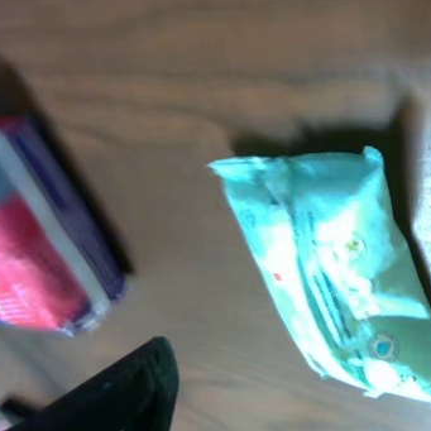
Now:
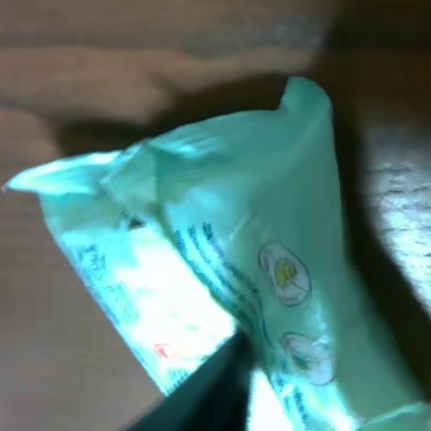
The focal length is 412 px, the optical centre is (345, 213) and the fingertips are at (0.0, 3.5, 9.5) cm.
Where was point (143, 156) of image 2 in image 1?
[285, 168]
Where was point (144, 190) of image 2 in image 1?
[282, 186]
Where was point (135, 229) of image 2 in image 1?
[273, 204]
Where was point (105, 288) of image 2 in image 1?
[251, 233]
